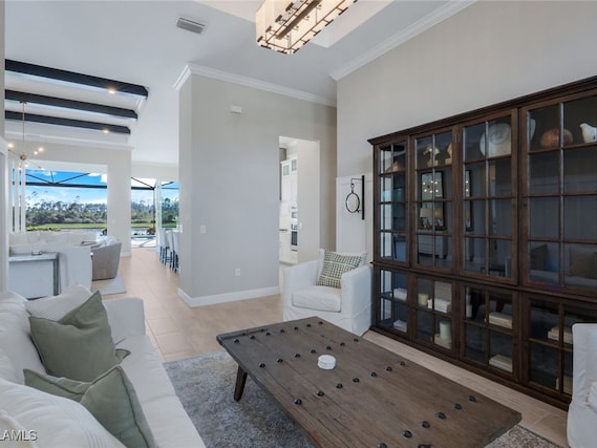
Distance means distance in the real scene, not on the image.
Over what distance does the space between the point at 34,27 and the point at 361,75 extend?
12.7ft

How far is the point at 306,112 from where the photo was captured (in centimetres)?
552

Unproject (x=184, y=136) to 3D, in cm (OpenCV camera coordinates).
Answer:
(-171, -131, 479)

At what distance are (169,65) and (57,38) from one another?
1.26 meters

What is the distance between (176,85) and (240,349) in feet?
14.9

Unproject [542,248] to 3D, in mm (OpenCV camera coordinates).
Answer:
(1737, 171, 2255)

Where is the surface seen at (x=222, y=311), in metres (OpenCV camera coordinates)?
(-1.02, 1.17, 4.30)

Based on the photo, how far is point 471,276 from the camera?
8.65 ft

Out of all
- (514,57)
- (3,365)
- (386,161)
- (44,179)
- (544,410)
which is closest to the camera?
(3,365)

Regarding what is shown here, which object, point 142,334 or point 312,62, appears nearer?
point 142,334

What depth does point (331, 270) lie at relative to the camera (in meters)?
3.69

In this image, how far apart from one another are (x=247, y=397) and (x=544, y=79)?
331 cm

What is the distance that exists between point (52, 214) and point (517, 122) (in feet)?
43.2

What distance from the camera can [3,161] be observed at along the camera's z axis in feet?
6.59

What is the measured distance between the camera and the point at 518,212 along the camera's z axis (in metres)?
2.35

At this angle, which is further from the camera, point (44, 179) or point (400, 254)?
point (44, 179)

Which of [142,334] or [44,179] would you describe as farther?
[44,179]

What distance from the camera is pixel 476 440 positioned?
1208 mm

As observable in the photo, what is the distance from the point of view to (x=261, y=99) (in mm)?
5073

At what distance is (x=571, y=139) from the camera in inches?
83.7

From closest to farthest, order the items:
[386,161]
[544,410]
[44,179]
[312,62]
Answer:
[544,410] < [386,161] < [312,62] < [44,179]

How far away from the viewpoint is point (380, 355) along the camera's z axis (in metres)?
1.96

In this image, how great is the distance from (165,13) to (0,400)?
373 cm
